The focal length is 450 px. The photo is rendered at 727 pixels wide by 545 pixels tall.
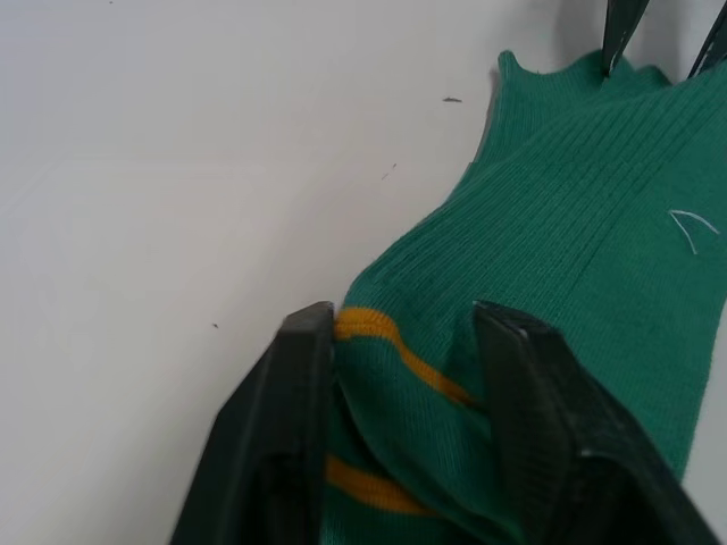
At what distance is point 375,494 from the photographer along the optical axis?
87 millimetres

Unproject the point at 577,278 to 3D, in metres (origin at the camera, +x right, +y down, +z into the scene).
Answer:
(0.053, 0.002, 0.111)

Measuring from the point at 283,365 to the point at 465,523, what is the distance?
47 millimetres

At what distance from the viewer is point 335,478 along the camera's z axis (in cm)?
8.7

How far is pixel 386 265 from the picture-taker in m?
0.10

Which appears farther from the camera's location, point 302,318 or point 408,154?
point 408,154

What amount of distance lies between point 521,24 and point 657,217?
11.5cm

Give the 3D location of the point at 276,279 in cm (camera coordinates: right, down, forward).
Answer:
(-2.1, 0.2, 11.2)

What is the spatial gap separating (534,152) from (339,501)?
100mm

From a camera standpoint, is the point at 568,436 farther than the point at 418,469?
No

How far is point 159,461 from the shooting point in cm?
8.7

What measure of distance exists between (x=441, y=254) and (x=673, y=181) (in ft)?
0.24

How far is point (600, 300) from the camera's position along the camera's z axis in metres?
0.11

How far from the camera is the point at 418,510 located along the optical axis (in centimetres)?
8.7

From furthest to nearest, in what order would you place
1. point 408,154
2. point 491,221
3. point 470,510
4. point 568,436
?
point 408,154 > point 491,221 > point 470,510 > point 568,436

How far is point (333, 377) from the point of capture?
86mm

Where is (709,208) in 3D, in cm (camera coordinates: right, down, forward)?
(9.7, -1.8, 12.4)

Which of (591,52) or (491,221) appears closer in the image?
(491,221)

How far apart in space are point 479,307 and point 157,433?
0.230 feet

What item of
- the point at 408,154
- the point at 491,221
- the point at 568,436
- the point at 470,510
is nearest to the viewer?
the point at 568,436

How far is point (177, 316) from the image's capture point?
107 millimetres

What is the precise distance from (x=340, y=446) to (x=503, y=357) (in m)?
0.04

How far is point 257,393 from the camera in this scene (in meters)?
0.07
